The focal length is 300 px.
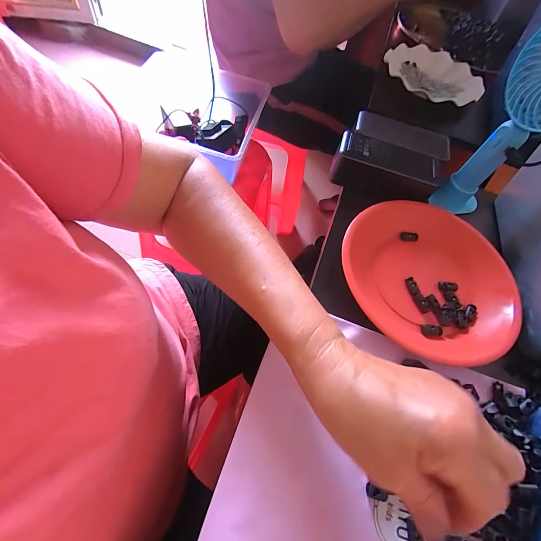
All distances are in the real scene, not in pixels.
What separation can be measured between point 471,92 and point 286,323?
60.1 cm

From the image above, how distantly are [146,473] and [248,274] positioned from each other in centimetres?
18.5

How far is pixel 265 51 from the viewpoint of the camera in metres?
0.699

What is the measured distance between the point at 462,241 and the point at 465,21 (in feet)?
2.325

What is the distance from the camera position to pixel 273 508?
218 millimetres

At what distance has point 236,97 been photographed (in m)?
0.787

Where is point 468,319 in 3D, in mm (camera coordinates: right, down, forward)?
(213, 53, 318)

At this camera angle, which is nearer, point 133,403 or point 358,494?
point 133,403

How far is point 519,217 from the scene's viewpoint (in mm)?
376

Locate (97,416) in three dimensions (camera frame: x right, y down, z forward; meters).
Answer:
(-0.097, 0.082, 0.166)

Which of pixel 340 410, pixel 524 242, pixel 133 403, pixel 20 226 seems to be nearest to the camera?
pixel 20 226

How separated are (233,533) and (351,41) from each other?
1094 millimetres

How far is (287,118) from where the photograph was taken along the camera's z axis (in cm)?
81.4

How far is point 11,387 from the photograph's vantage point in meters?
0.135

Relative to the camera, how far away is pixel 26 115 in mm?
152

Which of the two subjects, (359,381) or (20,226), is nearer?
(20,226)

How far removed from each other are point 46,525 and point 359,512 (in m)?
0.206

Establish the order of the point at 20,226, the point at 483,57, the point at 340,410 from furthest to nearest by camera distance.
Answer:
1. the point at 483,57
2. the point at 340,410
3. the point at 20,226

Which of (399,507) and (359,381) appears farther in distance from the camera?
(399,507)

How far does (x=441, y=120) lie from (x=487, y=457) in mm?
575

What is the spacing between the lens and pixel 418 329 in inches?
12.15

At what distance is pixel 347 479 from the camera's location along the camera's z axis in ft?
0.763

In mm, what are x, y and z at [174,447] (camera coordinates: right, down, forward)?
(-105, 193, 322)
